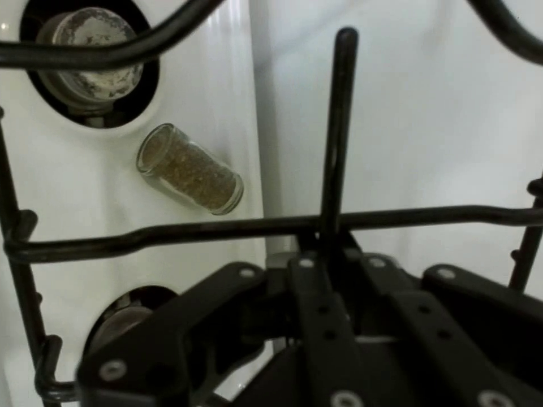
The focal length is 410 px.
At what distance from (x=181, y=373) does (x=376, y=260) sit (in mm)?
73

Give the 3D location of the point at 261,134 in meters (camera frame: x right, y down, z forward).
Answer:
(-0.011, -0.070, 0.418)

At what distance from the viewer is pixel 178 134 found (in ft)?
0.991

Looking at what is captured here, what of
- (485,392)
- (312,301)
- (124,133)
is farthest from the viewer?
(124,133)

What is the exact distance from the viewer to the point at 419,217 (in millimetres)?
161

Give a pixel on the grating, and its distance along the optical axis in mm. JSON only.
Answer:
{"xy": [224, 229], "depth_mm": 146}

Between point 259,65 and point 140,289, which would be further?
point 259,65

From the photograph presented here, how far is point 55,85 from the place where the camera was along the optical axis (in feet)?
0.852

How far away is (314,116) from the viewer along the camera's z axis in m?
0.380

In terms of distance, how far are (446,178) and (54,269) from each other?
0.967 feet

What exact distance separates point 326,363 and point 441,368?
2.1 centimetres

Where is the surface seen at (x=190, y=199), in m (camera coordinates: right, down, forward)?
(-0.066, -0.003, 0.335)

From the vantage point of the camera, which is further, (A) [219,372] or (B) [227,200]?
(B) [227,200]

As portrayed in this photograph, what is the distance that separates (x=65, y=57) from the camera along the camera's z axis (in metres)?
0.104

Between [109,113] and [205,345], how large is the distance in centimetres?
24.3

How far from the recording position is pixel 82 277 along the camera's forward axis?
0.290 meters

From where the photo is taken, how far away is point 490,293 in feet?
0.381

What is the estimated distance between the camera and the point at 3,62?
0.102 metres
